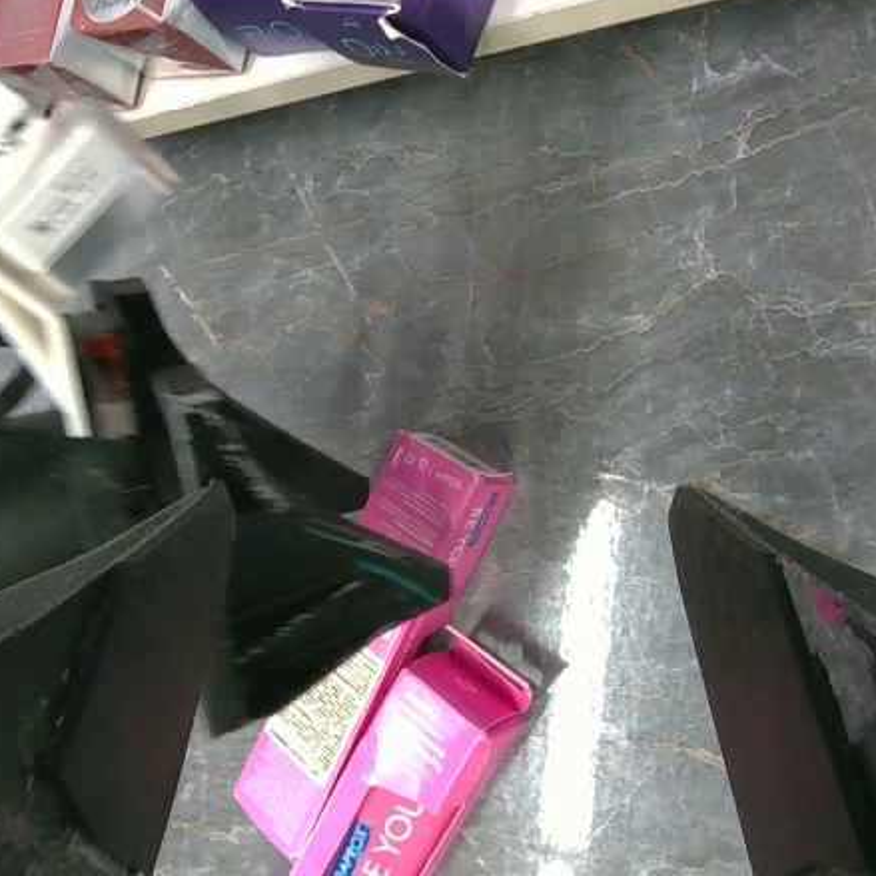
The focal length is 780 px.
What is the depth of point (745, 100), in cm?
27.4
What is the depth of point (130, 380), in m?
0.205
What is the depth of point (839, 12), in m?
0.263
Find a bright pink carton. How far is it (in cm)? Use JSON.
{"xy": [449, 721], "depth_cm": 26.3}
